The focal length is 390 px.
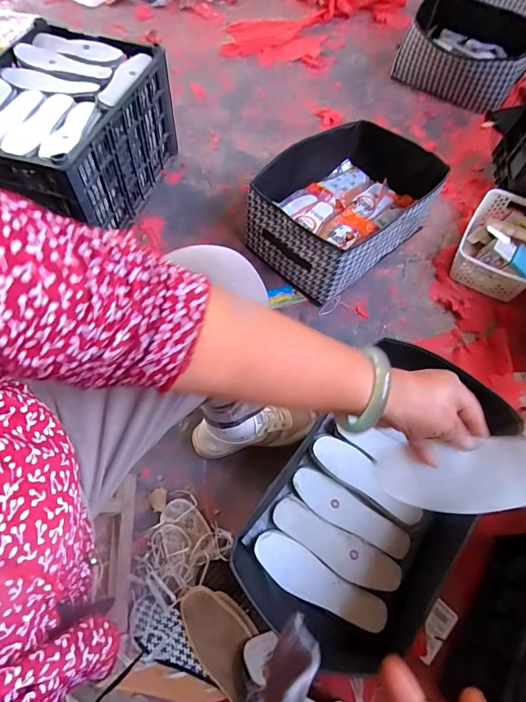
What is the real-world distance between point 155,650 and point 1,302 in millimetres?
651

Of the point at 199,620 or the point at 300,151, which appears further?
the point at 300,151

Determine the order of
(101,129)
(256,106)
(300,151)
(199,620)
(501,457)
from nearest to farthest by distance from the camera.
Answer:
1. (501,457)
2. (199,620)
3. (101,129)
4. (300,151)
5. (256,106)

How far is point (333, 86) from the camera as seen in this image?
1361 millimetres

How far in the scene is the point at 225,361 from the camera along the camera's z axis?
0.926 ft

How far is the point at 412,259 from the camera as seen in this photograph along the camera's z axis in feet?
3.435

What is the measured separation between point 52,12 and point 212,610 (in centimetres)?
236.3

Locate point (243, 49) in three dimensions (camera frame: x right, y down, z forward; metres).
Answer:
(-0.078, -1.186, 1.532)

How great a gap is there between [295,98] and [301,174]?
20.88 inches

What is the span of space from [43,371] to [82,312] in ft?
0.143

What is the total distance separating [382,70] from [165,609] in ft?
5.959

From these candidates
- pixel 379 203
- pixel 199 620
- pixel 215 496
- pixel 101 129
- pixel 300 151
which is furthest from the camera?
pixel 379 203

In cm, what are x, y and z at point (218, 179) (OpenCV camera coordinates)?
(-13.8, -52.9, 120.2)

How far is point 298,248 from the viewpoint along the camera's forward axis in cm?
87.4

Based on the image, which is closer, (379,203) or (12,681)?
(12,681)

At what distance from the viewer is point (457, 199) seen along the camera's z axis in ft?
3.854

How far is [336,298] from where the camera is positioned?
0.952m

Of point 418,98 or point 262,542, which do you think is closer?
point 262,542

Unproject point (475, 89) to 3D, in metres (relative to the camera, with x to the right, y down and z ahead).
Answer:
(0.733, -0.903, 1.345)

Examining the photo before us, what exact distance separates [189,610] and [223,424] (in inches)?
11.95

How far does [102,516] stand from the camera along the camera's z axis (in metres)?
0.680

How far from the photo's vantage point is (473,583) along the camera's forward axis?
2.228ft

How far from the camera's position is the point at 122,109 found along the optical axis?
887 mm
